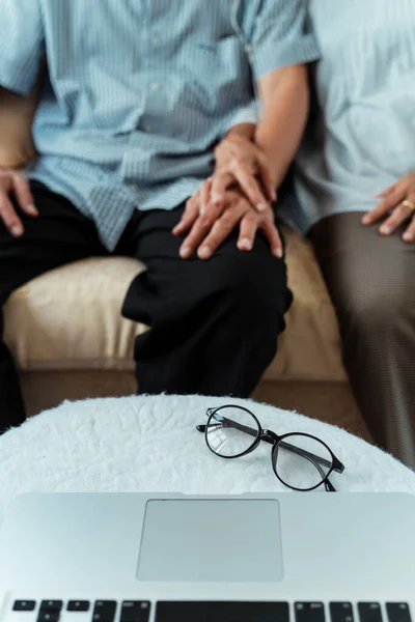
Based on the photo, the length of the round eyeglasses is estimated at 132 millimetres.
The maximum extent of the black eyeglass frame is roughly 134 millimetres.
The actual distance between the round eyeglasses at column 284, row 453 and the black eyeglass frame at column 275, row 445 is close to 18 millimetres.
